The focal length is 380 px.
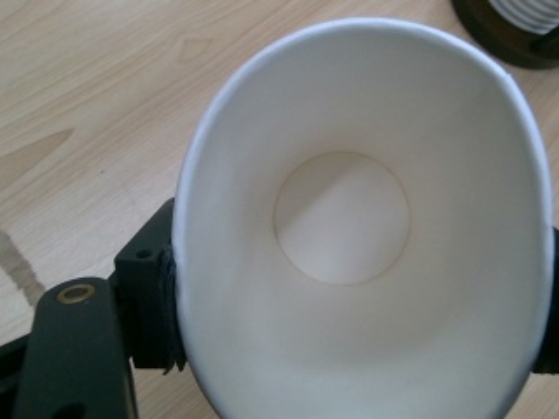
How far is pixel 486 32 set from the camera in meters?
0.220

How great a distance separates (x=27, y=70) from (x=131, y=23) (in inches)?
2.17

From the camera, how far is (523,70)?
0.230 meters

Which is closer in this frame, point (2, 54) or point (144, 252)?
point (144, 252)

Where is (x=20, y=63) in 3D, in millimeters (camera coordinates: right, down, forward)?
(-124, -70, 186)

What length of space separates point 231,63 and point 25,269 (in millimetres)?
138

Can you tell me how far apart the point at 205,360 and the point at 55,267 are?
0.417ft

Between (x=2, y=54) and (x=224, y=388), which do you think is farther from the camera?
(x=2, y=54)

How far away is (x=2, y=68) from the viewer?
185 mm

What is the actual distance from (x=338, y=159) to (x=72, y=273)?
0.125 metres

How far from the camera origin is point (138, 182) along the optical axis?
7.19 inches

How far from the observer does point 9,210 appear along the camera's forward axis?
17.2cm

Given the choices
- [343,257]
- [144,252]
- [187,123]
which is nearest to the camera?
[144,252]

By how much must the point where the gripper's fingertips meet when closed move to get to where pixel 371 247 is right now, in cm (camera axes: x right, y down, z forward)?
(1.9, 0.7, 2.8)

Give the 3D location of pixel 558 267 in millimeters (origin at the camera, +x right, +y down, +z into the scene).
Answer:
(53, 11, 69)

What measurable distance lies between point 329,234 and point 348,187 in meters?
0.020

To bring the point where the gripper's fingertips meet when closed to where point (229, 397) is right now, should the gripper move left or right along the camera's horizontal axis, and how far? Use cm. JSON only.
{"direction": "left", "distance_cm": 2.4}

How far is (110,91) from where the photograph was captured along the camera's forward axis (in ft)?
0.623

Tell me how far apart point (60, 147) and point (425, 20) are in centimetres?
21.6

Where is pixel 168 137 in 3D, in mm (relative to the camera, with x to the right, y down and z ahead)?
(-54, -36, 189)

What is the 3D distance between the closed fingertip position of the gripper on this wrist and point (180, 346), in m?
0.054

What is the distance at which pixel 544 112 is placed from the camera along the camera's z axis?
22.6 centimetres

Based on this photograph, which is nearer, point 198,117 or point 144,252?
point 144,252

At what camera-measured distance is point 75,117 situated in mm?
185

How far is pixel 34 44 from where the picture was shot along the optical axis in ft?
0.622

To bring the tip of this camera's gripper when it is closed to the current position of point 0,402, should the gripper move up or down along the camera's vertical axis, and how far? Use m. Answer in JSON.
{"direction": "down", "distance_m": 0.022}

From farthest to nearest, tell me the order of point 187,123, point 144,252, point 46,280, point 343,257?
point 187,123
point 46,280
point 343,257
point 144,252
